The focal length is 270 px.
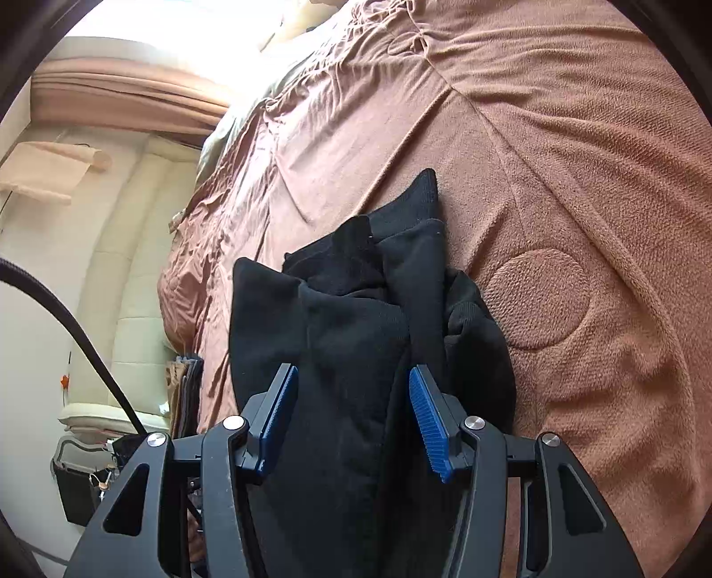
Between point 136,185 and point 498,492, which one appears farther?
point 136,185

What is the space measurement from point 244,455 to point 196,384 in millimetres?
642

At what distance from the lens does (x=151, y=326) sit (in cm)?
96.4

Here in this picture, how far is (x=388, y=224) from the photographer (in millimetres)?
195

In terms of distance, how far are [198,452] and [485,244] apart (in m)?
0.165

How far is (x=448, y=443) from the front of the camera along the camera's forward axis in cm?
7.3

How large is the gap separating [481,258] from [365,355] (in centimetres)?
8.4

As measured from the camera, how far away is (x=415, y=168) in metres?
0.208

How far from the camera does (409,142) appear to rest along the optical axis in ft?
0.718

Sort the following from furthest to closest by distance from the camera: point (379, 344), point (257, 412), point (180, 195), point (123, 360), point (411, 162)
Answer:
point (180, 195) → point (123, 360) → point (411, 162) → point (379, 344) → point (257, 412)

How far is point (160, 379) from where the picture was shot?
2.995 ft

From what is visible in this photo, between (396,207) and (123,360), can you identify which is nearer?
(396,207)

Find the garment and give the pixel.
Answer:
[356,320]

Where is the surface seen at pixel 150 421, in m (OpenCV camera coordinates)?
(-0.811, 0.478, 0.815)

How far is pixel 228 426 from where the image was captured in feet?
0.250

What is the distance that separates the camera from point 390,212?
0.653ft

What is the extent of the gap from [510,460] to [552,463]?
1.4 cm

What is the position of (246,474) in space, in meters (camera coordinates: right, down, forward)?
(-0.031, 0.050, 0.065)
